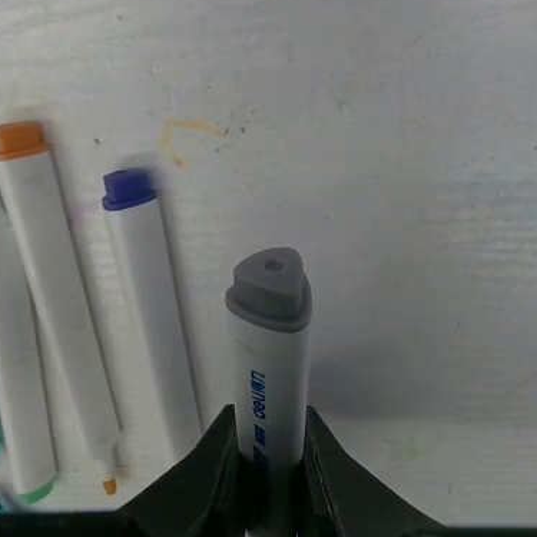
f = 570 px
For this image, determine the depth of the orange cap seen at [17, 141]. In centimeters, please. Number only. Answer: 12.8
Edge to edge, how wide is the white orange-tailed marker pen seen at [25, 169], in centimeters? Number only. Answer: 1.2
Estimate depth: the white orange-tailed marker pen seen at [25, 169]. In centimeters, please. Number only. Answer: 13.1
